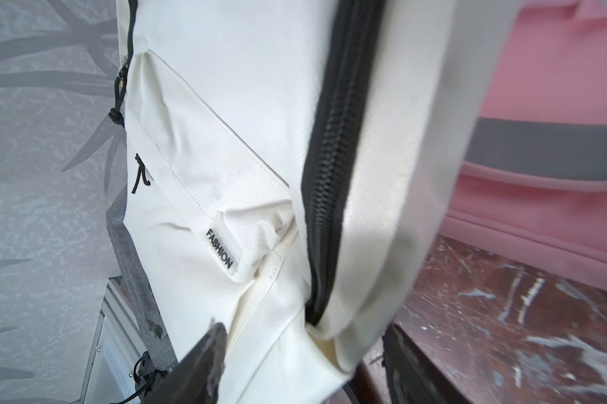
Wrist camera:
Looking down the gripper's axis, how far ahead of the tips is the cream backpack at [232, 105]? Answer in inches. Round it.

3 in

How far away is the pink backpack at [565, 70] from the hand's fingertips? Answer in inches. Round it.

8 in

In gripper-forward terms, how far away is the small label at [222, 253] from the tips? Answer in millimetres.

59 mm

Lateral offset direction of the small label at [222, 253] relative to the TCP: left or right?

left

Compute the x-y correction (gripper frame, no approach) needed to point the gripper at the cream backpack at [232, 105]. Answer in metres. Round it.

left by 0.04 m, then up by 0.08 m

